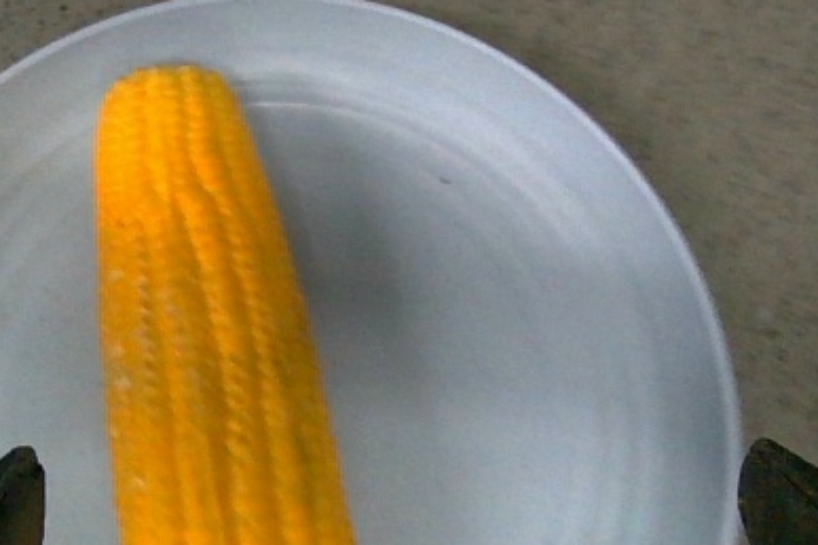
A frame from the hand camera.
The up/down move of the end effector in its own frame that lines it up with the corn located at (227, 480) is 0.053 m down.
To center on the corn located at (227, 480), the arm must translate left.
